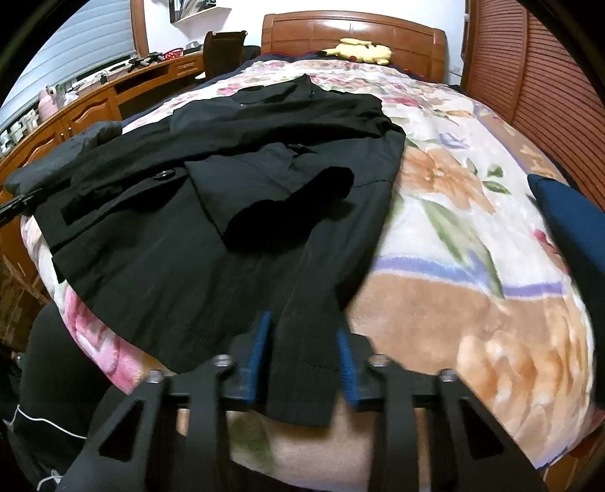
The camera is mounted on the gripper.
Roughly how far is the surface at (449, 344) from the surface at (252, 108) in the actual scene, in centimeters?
32.5 cm
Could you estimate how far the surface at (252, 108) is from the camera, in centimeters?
26.3 cm
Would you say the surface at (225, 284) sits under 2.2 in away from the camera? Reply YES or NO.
NO
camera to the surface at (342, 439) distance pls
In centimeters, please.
8.2 cm
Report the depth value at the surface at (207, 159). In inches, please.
6.9 in
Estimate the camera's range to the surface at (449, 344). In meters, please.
0.100 m
